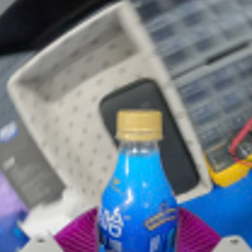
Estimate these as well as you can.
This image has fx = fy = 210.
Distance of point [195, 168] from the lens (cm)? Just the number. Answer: 36.6
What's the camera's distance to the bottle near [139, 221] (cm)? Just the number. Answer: 9.8
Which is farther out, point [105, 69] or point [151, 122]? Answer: point [105, 69]
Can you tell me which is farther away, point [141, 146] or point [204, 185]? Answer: point [204, 185]
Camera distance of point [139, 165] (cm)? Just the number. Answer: 10.6
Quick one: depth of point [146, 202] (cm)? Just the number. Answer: 10.0
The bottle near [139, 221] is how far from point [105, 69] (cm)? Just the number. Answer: 32.8
